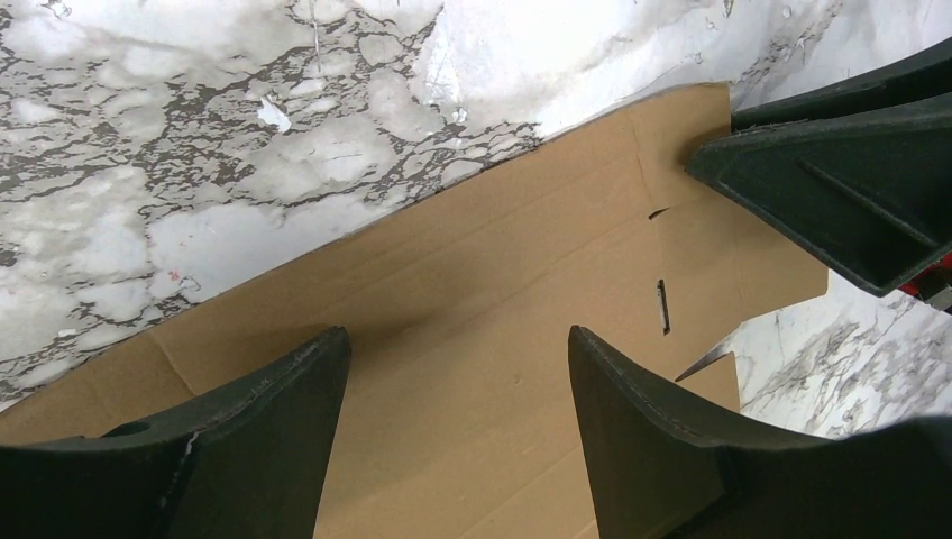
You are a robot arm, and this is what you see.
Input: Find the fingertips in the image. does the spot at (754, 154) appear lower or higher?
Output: higher
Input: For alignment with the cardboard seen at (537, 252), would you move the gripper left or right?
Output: right
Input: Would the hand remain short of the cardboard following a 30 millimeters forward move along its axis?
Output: yep
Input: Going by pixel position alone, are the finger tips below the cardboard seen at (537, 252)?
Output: yep
